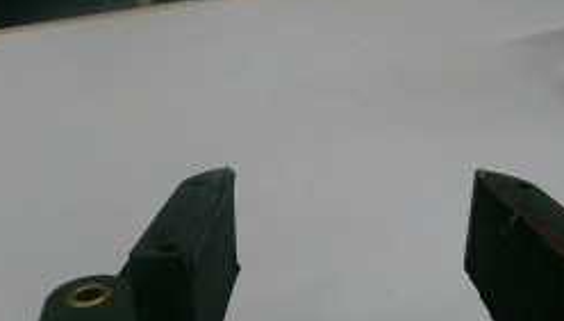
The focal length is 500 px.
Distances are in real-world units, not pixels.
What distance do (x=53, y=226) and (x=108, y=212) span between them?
0.079 ft

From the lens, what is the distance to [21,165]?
10.40 inches

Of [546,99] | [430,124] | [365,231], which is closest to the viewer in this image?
[365,231]

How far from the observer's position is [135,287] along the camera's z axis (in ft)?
0.232

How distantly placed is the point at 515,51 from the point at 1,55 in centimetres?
37.5

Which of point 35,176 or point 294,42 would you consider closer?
point 35,176

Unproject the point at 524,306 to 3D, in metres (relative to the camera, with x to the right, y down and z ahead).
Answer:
(0.040, 0.024, 0.079)

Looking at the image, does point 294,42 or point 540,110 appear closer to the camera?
point 540,110

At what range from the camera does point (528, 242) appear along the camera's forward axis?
0.077m

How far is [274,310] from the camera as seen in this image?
19.3cm

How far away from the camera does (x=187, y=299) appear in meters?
0.071

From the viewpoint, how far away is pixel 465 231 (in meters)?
0.225

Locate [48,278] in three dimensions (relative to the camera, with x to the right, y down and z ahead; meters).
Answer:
(-0.096, 0.049, 0.206)

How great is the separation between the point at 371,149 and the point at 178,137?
0.109m

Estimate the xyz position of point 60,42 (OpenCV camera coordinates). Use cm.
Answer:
(-16.5, -8.8, 37.8)

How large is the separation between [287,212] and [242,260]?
35 mm

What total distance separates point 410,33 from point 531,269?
343mm

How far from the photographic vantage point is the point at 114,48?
0.370 metres

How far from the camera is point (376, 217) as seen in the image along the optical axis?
0.763ft

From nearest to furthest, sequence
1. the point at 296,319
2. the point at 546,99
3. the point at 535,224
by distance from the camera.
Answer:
the point at 535,224 → the point at 296,319 → the point at 546,99

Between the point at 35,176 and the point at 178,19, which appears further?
the point at 178,19

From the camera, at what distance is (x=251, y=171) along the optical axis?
0.259m

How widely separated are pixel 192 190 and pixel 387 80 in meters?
0.264
